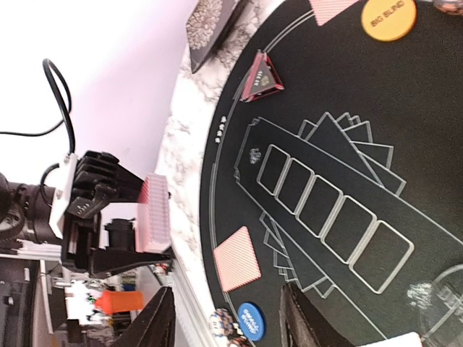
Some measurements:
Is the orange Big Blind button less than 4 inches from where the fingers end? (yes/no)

no

